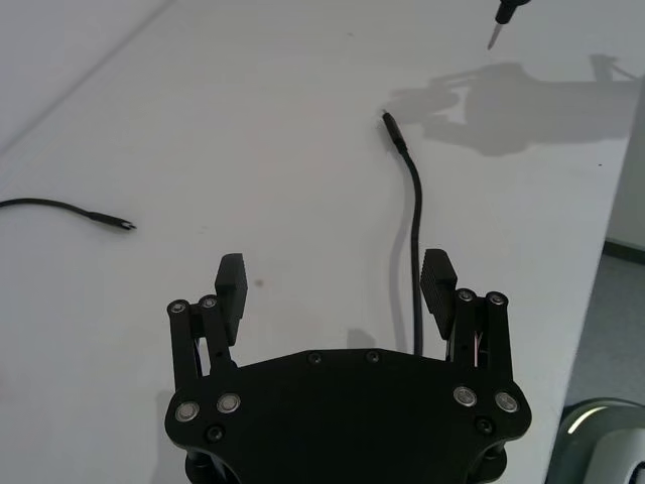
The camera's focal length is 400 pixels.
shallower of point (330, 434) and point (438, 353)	Point (330, 434).
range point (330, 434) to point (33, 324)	0.23 meters.
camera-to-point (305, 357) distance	0.11 meters.
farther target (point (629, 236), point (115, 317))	Point (629, 236).
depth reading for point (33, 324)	0.24 meters.
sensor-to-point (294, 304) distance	0.24 meters.
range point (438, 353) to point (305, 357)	0.13 meters.
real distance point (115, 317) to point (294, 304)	0.11 meters.
